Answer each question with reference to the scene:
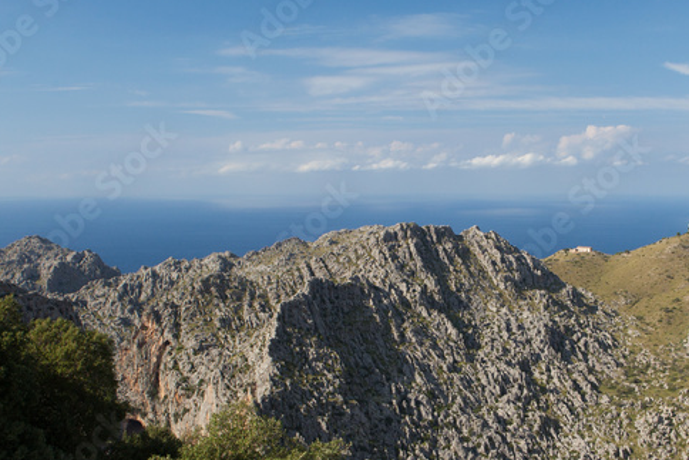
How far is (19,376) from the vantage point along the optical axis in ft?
95.3

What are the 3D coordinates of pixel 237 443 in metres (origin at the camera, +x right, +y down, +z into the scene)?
(-3.77, 7.91, 22.43)

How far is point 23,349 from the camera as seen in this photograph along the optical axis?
34592 mm

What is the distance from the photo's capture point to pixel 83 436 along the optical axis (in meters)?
35.5

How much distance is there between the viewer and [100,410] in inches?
1491

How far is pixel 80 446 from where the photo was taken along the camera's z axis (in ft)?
109

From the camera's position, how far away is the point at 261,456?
74.2ft

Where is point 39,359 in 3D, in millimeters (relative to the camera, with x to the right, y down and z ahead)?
(-16891, 7471, 35979)

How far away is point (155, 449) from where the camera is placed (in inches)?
1518

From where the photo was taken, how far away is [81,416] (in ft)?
121

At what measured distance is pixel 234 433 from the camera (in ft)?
74.5
